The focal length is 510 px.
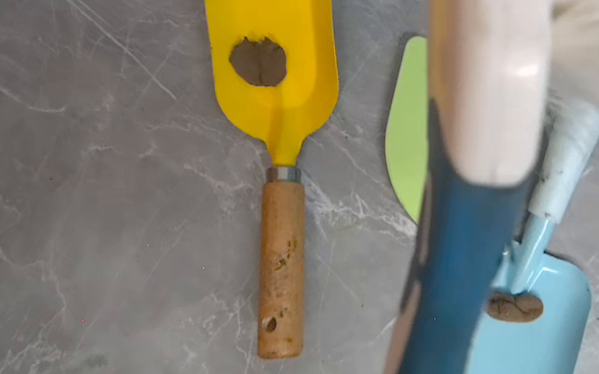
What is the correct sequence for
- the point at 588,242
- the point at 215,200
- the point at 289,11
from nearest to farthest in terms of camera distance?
the point at 588,242 → the point at 289,11 → the point at 215,200

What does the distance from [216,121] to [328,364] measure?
0.452 feet

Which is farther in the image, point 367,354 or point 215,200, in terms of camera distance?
point 215,200

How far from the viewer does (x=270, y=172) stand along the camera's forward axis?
0.274 meters

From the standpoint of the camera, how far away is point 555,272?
0.245m

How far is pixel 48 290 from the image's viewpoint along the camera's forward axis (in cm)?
32.2

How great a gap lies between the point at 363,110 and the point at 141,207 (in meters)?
0.133

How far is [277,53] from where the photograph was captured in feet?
0.919

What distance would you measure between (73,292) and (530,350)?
0.811ft

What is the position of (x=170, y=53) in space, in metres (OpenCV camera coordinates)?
(-0.071, -0.073, 0.310)

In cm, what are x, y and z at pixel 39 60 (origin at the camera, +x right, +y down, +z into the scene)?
(-14.8, -7.1, 33.1)

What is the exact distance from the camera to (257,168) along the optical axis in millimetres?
293

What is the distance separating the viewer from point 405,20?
275mm

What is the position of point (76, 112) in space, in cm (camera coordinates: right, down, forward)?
(-12.4, -4.2, 32.3)

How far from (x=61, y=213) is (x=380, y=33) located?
203 millimetres

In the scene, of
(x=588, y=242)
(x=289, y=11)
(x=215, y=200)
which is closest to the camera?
(x=588, y=242)

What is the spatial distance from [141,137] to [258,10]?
9.6cm

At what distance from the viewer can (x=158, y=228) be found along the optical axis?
307 mm

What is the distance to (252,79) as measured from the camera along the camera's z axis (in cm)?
28.5

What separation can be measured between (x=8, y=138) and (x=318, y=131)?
181mm

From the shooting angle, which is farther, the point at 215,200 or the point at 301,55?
the point at 215,200

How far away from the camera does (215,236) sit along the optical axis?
0.978 feet
